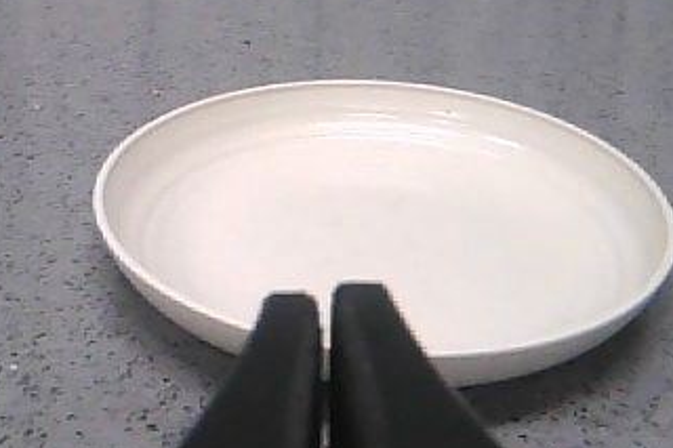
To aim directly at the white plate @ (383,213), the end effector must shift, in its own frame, down.
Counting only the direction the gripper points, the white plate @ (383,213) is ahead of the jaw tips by 0.245 m.
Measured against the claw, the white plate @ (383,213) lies right.
